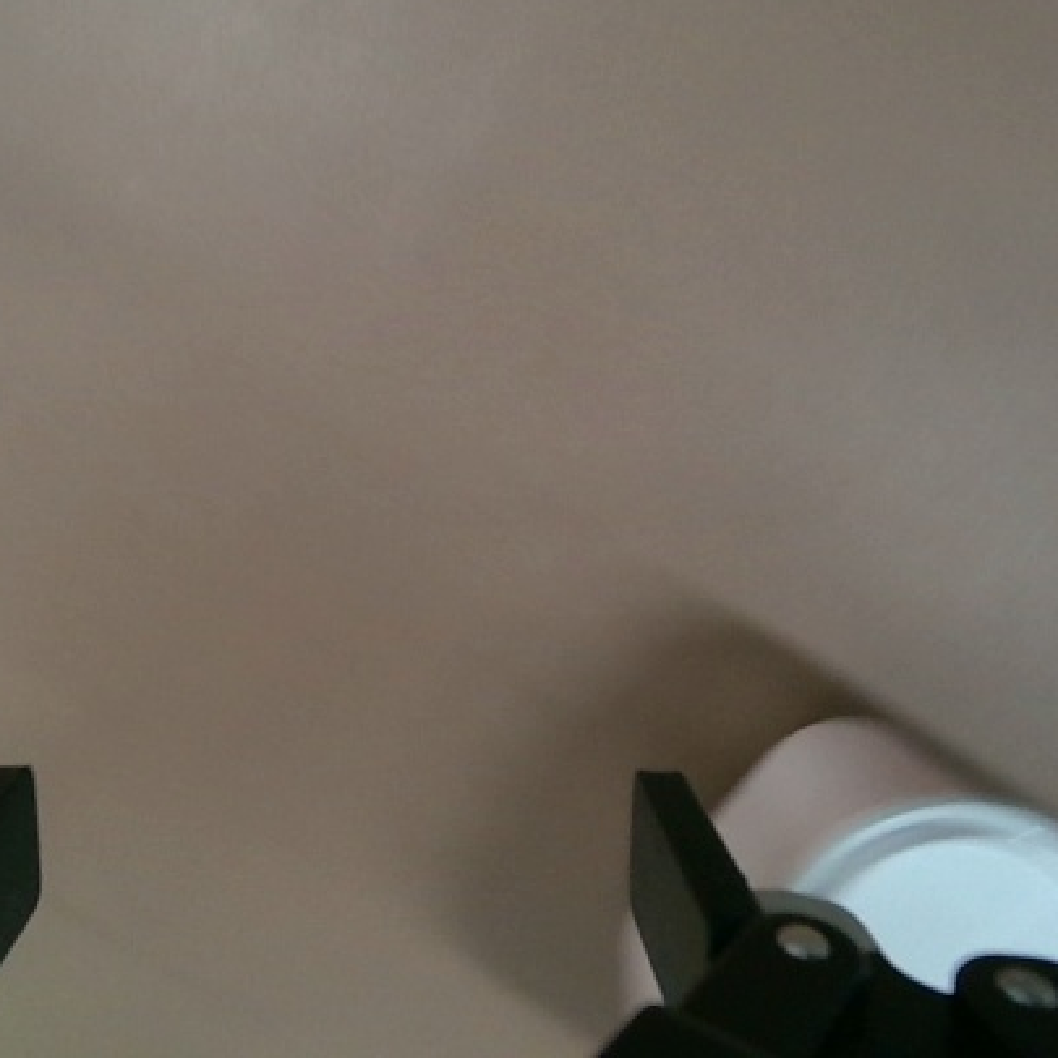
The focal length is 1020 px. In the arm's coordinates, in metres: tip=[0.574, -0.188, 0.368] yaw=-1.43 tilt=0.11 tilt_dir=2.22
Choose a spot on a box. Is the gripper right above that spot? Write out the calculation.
Box: at (962, 873)
Spot straight below the gripper: (446, 460)
Gap right in the picture ≈ 0.201 m
Gap up in the picture ≈ -0.135 m
Picture right, in the arm's axes = (cos(yaw), sin(yaw)) = (cos(-1.43), sin(-1.43)) = (0.140, -0.990)
Picture up, in the arm's axes = (-sin(yaw), cos(yaw)) = (0.990, 0.140)
Move = gap right · picture right + gap up · picture up = 0.201 · (0.140, -0.990) + (-0.135) · (0.990, 0.140) = (-0.106, -0.218) m
New position = tip + move = (0.574, -0.188) + (-0.106, -0.218) = (0.468, -0.406) m
Length of the move = √((-0.106)² + (-0.218)²) = 0.242 m
Lined up (within 0.02 m)? 0.242 ≥ 0.02, so no
